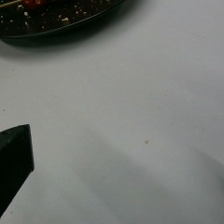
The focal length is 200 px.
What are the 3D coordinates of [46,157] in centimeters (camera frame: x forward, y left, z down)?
(13.0, 4.2, 2.9)

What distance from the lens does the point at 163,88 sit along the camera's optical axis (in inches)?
5.70

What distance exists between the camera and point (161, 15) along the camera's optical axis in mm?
196

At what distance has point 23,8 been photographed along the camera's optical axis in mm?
233

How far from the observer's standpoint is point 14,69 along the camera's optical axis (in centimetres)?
18.8

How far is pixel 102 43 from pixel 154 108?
8.8 cm

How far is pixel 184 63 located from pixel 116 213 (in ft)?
0.38

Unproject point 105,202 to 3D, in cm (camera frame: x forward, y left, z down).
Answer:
(10.8, 0.3, 4.8)

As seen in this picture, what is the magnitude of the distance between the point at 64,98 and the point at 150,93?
65mm

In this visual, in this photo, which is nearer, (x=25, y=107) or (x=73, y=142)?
(x=73, y=142)

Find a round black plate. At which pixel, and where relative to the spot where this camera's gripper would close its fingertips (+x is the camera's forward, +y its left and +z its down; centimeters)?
(51, 23), offset (8.4, 6.8, -9.4)

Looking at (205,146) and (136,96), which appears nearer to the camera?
(205,146)

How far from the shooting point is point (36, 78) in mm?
175

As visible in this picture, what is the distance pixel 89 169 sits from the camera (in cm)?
12.0

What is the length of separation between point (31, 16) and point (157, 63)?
15.3 centimetres

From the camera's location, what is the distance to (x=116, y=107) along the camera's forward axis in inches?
5.60

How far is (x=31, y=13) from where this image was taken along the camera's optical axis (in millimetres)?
225
